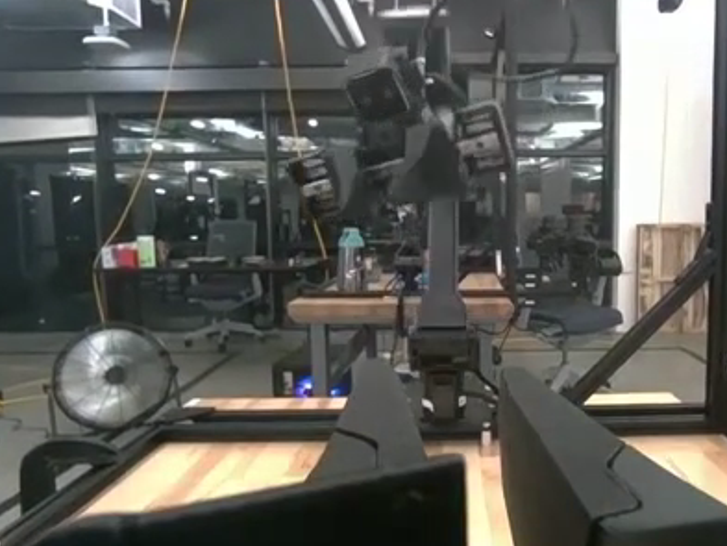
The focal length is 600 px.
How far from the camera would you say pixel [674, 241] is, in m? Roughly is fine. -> Approximately 4.40 meters
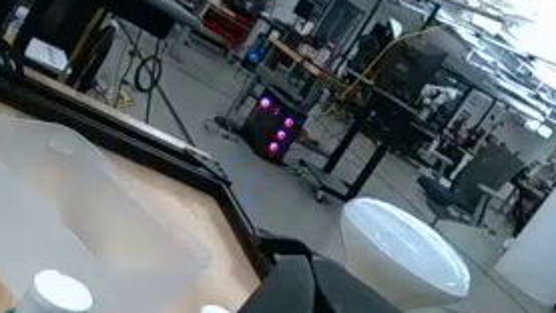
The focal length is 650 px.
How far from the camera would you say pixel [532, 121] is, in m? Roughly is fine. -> Approximately 5.57 meters
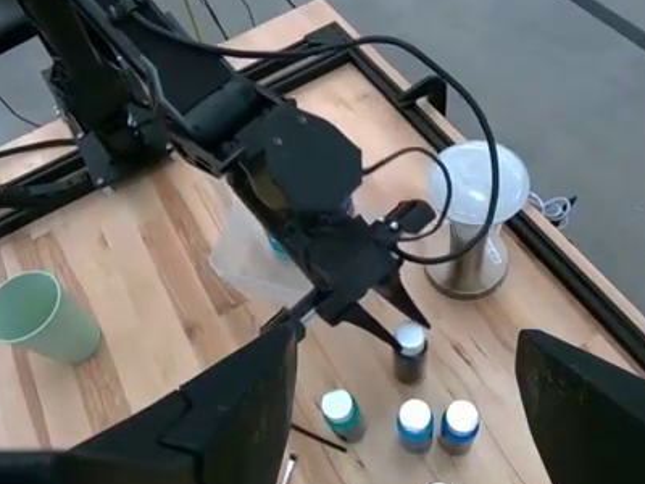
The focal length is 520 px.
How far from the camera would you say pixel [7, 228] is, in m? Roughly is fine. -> Approximately 0.76 meters
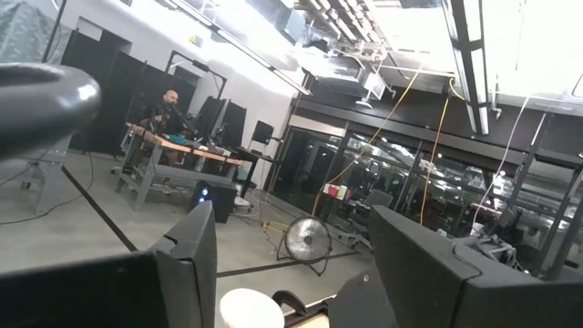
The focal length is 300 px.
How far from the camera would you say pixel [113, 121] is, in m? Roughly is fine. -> Approximately 4.32 meters
